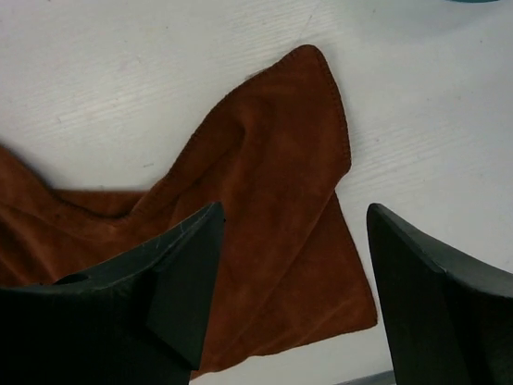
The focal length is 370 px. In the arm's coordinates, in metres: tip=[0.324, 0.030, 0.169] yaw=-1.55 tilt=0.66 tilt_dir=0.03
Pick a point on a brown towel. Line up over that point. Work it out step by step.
Brown towel: pixel (269, 153)
Going straight down, the gripper lands at: (298, 150)
Gap right in the image ≈ -0.024 m
Gap up in the image ≈ -0.002 m
Image right, in the arm's axes = (cos(yaw), sin(yaw)) = (cos(-1.55), sin(-1.55)) = (0.021, -1.000)
Image up, in the arm's axes = (-sin(yaw), cos(yaw)) = (1.000, 0.021)
Move = gap right * image right + gap up * image up = -0.024 * (0.021, -1.000) + (-0.002) * (1.000, 0.021) = (-0.003, 0.024) m
Goal = tip + move = (0.324, 0.030) + (-0.003, 0.024) = (0.321, 0.054) m
Length of the move = sqrt((-0.003)^2 + 0.024^2) = 0.024 m
Lined up before moving (within 0.02 m)? 0.024 >= 0.02, so no
